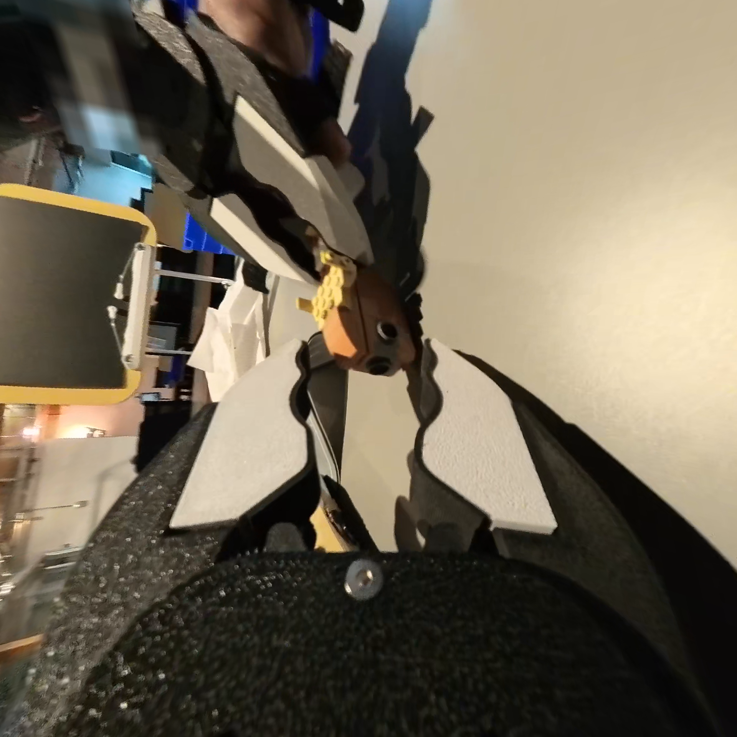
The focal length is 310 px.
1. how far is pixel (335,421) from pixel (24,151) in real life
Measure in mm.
Estimated: 6892 mm.
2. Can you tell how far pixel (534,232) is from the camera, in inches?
The depth is 4.6 in.
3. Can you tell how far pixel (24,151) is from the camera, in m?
It's about 4.253 m away.
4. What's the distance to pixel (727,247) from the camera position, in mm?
About 76 mm.
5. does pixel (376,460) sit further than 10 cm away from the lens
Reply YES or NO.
YES
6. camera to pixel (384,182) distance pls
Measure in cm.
Somewhere near 20.8 cm.
